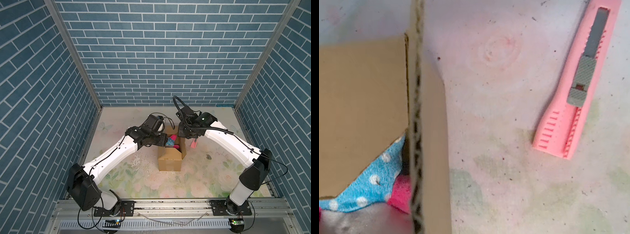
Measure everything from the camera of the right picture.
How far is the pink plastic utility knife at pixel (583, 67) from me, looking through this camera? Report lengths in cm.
Looks like 29.2 cm.
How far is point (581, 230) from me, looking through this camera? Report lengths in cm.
Looks like 30.1 cm.
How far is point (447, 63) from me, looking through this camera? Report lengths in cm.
Looks like 30.2 cm.
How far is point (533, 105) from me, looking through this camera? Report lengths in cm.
Looks like 30.3 cm.
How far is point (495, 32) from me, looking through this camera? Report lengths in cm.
Looks like 30.4 cm.
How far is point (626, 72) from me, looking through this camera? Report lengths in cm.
Looks like 30.7 cm.
